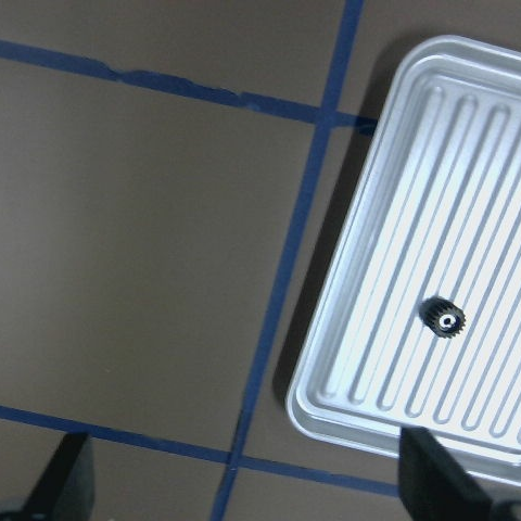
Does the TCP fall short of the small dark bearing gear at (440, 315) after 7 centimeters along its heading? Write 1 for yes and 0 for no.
1

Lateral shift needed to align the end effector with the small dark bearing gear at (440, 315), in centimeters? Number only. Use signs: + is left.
-13.2

